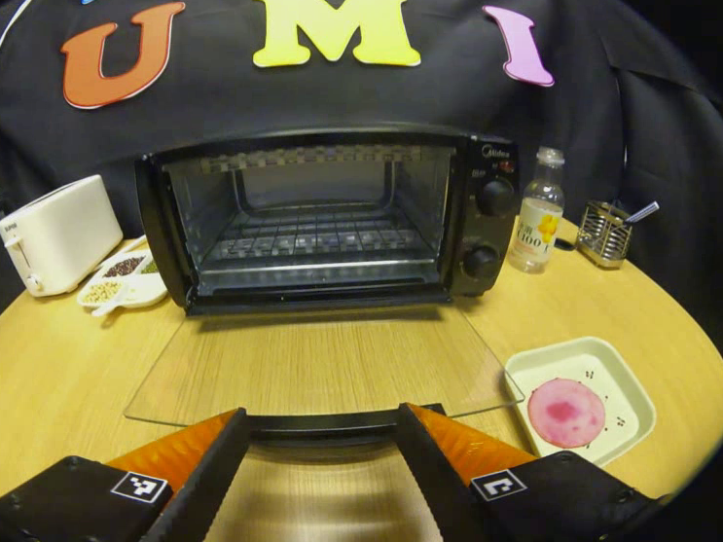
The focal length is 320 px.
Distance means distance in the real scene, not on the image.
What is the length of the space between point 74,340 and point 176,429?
0.668ft

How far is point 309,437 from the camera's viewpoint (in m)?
0.143

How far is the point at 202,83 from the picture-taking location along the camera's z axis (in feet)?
1.359

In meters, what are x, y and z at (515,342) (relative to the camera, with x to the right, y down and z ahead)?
(0.145, 0.072, 0.258)

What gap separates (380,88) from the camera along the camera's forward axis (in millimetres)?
493

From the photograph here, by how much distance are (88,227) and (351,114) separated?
19.70 inches

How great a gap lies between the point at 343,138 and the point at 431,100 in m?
0.447

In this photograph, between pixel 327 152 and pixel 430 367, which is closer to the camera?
pixel 327 152

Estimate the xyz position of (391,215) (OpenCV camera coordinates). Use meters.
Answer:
(0.041, -0.084, 0.407)

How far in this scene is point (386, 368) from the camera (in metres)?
0.234

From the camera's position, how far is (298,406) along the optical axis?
19.8 centimetres

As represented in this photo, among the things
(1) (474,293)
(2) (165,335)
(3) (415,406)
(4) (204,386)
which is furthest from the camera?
(1) (474,293)

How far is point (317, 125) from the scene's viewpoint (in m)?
0.502

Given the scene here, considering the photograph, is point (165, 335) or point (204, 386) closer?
point (204, 386)

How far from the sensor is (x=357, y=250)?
0.320m

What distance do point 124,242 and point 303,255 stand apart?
0.387 metres

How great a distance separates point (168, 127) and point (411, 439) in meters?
0.621

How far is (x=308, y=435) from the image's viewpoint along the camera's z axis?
14.2 centimetres

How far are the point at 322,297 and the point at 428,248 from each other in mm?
115

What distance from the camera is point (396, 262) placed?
301mm

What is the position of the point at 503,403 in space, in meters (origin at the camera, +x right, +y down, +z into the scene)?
(0.110, 0.110, 0.198)

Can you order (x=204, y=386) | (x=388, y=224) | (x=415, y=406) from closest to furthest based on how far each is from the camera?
(x=415, y=406), (x=204, y=386), (x=388, y=224)

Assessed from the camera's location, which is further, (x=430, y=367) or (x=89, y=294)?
(x=89, y=294)
